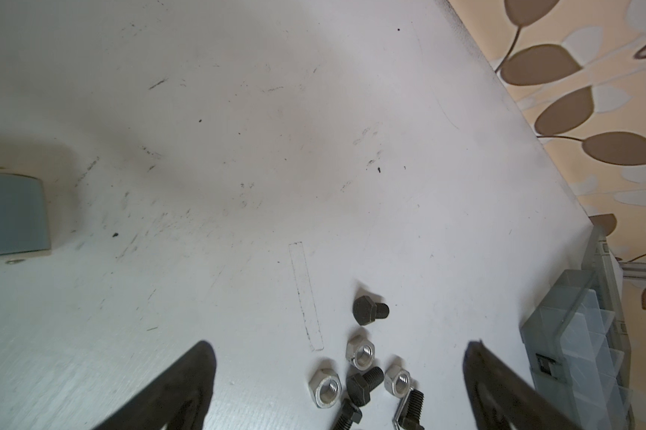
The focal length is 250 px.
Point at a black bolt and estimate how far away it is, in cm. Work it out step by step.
Location: (367, 311)
Edges: (353, 314), (383, 303)
Size in pixels = sqrt((383 - 353)^2 + (314 - 303)^2) = 32 px
Real size ≈ 3.1 cm
Distance = focal length * real size / size in pixels = 250 * 3.1 / 32 = 24.2 cm
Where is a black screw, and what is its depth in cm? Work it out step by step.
Location: (359, 383)
Edges: (348, 394), (382, 381)
Size in pixels = sqrt((382 - 348)^2 + (394 - 381)^2) = 36 px
Real size ≈ 3.2 cm
Distance = focal length * real size / size in pixels = 250 * 3.2 / 36 = 22.2 cm
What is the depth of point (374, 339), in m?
0.245
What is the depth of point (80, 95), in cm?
15.1
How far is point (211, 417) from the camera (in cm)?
17.2
